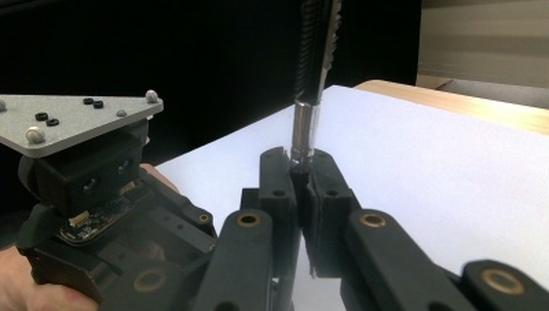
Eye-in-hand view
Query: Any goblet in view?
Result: No.
